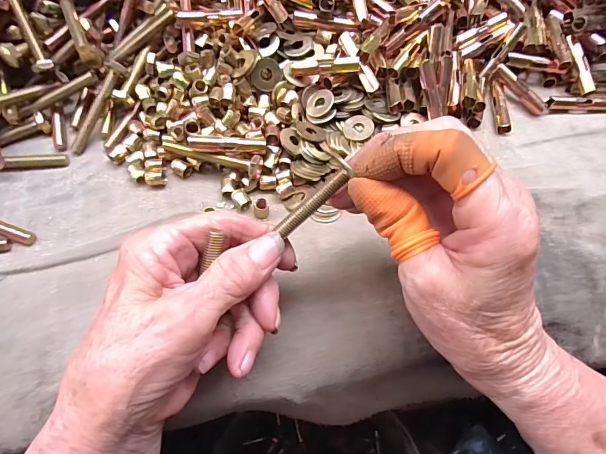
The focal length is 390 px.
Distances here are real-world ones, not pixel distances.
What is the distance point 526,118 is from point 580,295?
0.138 m

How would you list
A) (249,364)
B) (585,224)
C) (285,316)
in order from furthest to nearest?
1. (585,224)
2. (285,316)
3. (249,364)

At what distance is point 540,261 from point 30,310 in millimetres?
303

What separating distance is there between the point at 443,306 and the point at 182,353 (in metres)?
0.103

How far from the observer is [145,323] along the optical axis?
0.149 meters

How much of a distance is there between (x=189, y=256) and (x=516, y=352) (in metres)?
0.146

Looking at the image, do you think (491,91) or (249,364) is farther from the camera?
(491,91)

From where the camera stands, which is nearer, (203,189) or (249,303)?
(249,303)

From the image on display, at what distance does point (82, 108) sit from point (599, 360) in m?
0.387

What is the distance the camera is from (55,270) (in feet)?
0.768

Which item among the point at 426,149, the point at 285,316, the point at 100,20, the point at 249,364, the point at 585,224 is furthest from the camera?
the point at 100,20

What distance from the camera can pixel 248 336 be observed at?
0.182m

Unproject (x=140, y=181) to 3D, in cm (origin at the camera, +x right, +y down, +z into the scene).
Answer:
(-10.5, -3.0, 25.6)

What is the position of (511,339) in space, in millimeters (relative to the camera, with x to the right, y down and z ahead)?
(83, 45, 152)

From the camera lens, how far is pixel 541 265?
240 mm

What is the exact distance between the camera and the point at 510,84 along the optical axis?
29.4 centimetres

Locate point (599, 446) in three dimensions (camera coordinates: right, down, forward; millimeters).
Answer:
(126, 93, 160)

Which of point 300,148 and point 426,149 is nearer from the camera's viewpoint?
point 426,149

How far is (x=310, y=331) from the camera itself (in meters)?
0.218

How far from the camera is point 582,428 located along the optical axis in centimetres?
16.1

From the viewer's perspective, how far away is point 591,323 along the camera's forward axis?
238 mm

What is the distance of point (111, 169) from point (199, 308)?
0.517 ft

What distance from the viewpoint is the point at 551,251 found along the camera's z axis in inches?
9.53
